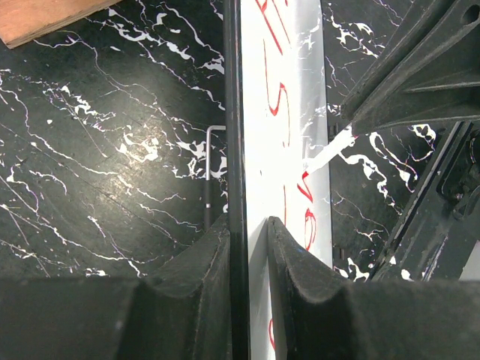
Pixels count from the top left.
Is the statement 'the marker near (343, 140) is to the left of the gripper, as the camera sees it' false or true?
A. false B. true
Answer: A. false
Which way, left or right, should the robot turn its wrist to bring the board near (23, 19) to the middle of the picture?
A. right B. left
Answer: B. left
